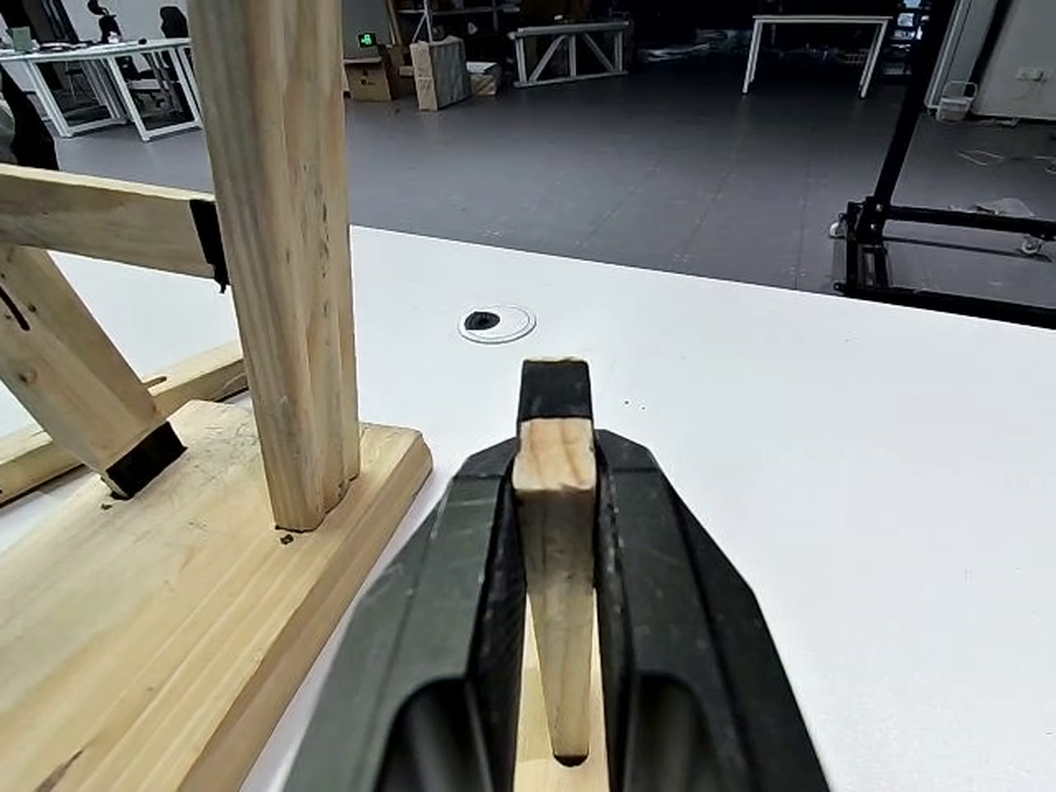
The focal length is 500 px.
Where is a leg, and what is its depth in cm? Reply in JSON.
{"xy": [276, 141], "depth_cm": 12.0}
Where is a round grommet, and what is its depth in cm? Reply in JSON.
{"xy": [492, 322], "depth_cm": 34.0}
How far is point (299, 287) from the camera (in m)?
0.15
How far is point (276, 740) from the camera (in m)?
0.16
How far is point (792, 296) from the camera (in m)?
0.34
